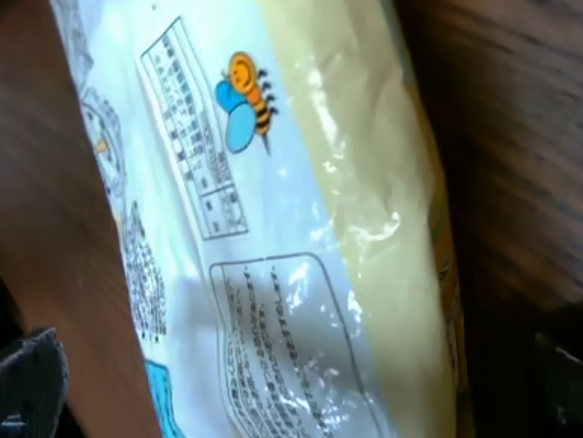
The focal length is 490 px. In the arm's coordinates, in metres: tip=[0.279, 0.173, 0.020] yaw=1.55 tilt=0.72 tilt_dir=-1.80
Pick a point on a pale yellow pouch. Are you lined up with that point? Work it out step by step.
Pale yellow pouch: pixel (284, 178)
Spot straight below the gripper: (292, 356)
Gap right in the picture ≈ 0.003 m
Gap up in the picture ≈ 0.037 m
Picture right, in the arm's axes = (cos(yaw), sin(yaw)) = (cos(1.55), sin(1.55)) = (0.021, 1.000)
Picture up, in the arm's axes = (-sin(yaw), cos(yaw)) = (-1.000, 0.021)
Move = gap right * picture right + gap up * picture up = 0.003 * (0.021, 1.000) + 0.037 * (-1.000, 0.021) = (-0.037, 0.004) m
Goal = tip + move = (0.279, 0.173) + (-0.037, 0.004) = (0.242, 0.177) m
Distance to move = sqrt((-0.037)^2 + 0.004^2) = 0.037 m
Lined up (within 0.02 m)? 0.037 >= 0.02, so no
